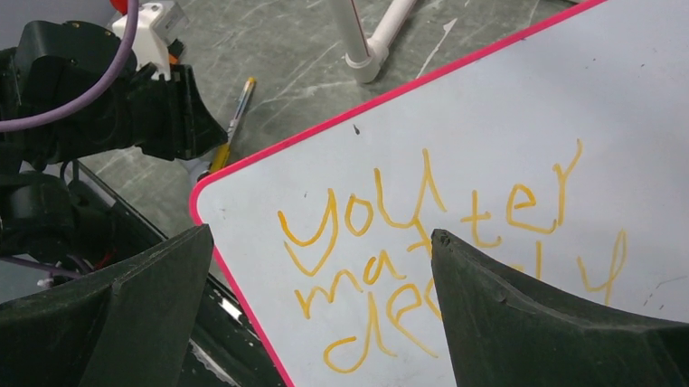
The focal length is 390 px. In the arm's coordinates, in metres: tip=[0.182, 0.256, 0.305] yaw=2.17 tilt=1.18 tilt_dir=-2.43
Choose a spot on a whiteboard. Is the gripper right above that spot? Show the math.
Whiteboard: pixel (542, 137)
Going straight down, the gripper lands at: (389, 270)
Gap right in the picture ≈ 0.119 m
Gap up in the picture ≈ 0.089 m
Picture right, in the arm's axes = (cos(yaw), sin(yaw)) = (cos(2.17), sin(2.17)) = (-0.564, 0.826)
Picture up, in the arm's axes = (-sin(yaw), cos(yaw)) = (-0.826, -0.564)
Move = gap right × picture right + gap up × picture up = 0.119 × (-0.564, 0.826) + 0.089 × (-0.826, -0.564) = (-0.141, 0.048) m
New position = tip + move = (0.182, 0.256) + (-0.141, 0.048) = (0.041, 0.304) m
Distance to move = √((-0.141)² + 0.048²) = 0.149 m
Lined up (within 0.02 m)? 0.149 ≥ 0.02, so no
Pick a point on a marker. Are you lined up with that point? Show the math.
Marker: pixel (223, 151)
Going straight down, the gripper lands at: (389, 270)
Gap right in the picture ≈ -0.226 m
Gap up in the picture ≈ 0.166 m
Picture right, in the arm's axes = (cos(yaw), sin(yaw)) = (cos(2.17), sin(2.17)) = (-0.564, 0.826)
Picture up, in the arm's axes = (-sin(yaw), cos(yaw)) = (-0.826, -0.564)
Move = gap right × picture right + gap up × picture up = -0.226 × (-0.564, 0.826) + 0.166 × (-0.826, -0.564) = (-0.010, -0.280) m
New position = tip + move = (0.182, 0.256) + (-0.010, -0.280) = (0.172, -0.024) m
Distance to move = √((-0.010)² + (-0.280)²) = 0.280 m
Lined up (within 0.02 m)? 0.280 ≥ 0.02, so no
